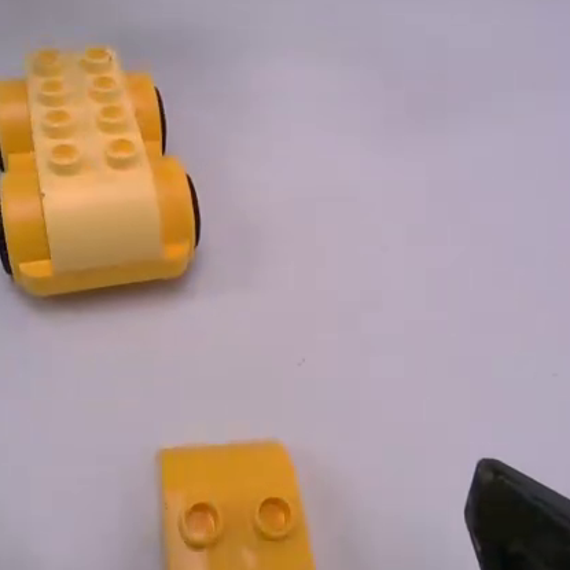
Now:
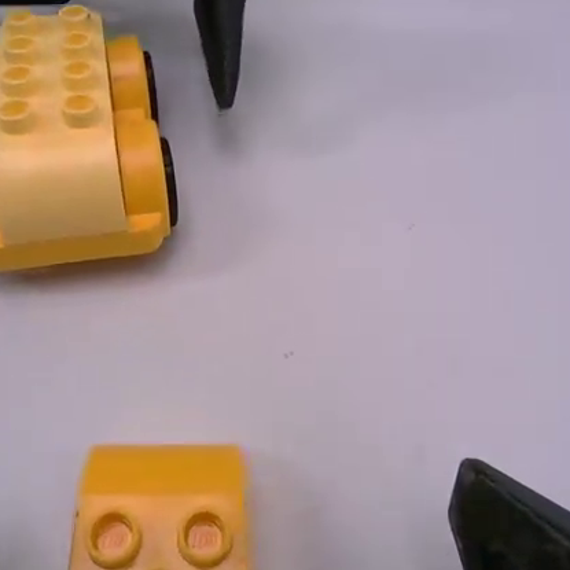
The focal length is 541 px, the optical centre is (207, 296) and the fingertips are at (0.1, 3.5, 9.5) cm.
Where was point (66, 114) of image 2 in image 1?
[110, 157]
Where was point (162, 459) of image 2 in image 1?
[226, 456]
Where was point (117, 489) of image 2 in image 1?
[196, 483]
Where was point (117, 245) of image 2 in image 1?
[151, 270]
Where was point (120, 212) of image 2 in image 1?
[157, 243]
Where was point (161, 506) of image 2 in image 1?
[236, 494]
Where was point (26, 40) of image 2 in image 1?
[58, 83]
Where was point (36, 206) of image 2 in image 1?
[86, 240]
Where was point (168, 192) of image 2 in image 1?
[195, 224]
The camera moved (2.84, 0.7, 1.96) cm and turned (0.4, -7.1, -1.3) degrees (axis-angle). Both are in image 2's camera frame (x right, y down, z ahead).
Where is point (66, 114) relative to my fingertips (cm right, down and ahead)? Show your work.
Match in image 1: (110, 157)
Lens distortion: small
With the camera's turn undone = (110, 157) rotated by (-0.4, 7.1, 1.3) degrees = (181, 162)
Disparity in x = 181 − 66 = 115 px
Pixels from centre = 181 − 207 = -26 px
Depth = (focal length × move right − pixels from centre × move ahead) / disparity = (541 × 2.84 − (-26) × 1.96) / 115 = (1536.44 − (-50.96)) / 115 = 1587.4 / 115 = 13.8 cm
Right of the camera = (x − centre x) × depth / focal length = (66 − 207) × 13.8 / 541 = -3.6 cm
Down from the camera = (y − centre y) × depth / focal length = (114 − 296) × 13.8 / 541 = -4.6 cm
Offset = (right, down, depth) − fingertips = (-3.6, -4.6, 13.8) − (0.1, 3.5, 9.5) = (-3.7, -8.1, 4.3) cm
Between the fingers? no
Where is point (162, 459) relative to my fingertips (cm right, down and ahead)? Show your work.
Match in image 1: (226, 456)
Lens distortion: small
With the camera's turn undone = (226, 456) rotated by (-0.4, 7.1, 1.3) degrees = (290, 463)
Disparity in x = 290 − 162 = 128 px
Pixels from centre = 290 − 207 = 83 px
Depth = (focal length × move right − pixels from centre × move ahead) / disparity = (541 × 2.84 − 83 × 1.96) / 128 = (1536.44 − 162.68) / 128 = 1373.76 / 128 = 10.7 cm
Right of the camera = (x − centre x) × depth / focal length = (162 − 207) × 10.7 / 541 = -0.9 cm
Down from the camera = (y − centre y) × depth / focal length = (459 − 296) × 10.7 / 541 = 3.2 cm
Offset = (right, down, depth) − fingertips = (-0.9, 3.2, 10.7) − (0.1, 3.5, 9.5) = (-1.0, -0.3, 1.2) cm
Between the fingers? maybe
